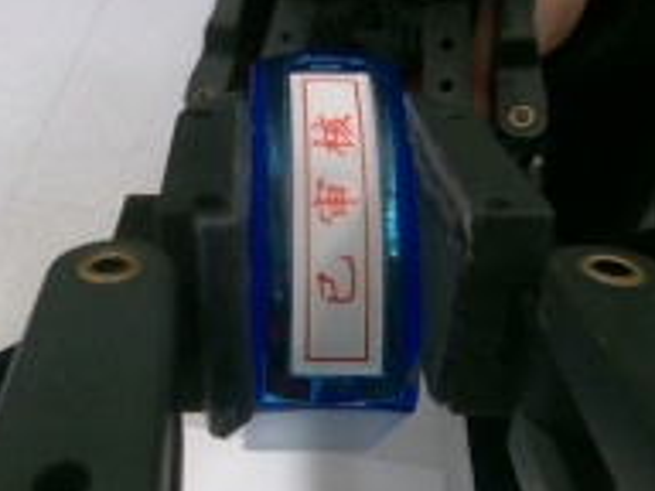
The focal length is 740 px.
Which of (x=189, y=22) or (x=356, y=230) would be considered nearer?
(x=356, y=230)

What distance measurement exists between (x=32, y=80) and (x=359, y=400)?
0.336 meters

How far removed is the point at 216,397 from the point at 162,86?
0.326m

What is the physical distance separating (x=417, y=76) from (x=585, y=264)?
97mm

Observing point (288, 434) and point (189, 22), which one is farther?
point (189, 22)

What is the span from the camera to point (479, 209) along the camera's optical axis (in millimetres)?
89

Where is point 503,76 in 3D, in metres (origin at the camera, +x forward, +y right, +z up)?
(0.157, 0.036, 0.035)

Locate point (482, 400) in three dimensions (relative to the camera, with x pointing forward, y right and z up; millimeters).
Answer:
(98, 20, -20)

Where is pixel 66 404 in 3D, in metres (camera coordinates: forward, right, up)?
(0.060, -0.022, -0.013)

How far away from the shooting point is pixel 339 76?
0.390 ft

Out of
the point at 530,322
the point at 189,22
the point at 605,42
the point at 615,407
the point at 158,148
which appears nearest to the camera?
the point at 615,407

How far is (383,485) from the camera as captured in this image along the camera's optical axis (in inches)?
10.43

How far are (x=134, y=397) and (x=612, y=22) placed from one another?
0.231m

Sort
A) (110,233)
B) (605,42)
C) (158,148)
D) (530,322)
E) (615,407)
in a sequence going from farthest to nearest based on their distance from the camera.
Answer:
(158,148)
(110,233)
(605,42)
(530,322)
(615,407)

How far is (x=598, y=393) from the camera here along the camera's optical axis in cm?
6.8

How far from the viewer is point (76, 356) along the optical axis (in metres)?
0.065

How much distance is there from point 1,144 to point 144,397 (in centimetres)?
32.2

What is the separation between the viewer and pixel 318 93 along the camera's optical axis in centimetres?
11.6

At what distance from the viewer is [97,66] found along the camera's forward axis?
0.397 meters

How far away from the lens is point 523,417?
0.089 m

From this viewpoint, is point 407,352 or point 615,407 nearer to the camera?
point 615,407

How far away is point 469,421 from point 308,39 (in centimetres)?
17.6

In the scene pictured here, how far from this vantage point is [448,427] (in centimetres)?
28.6
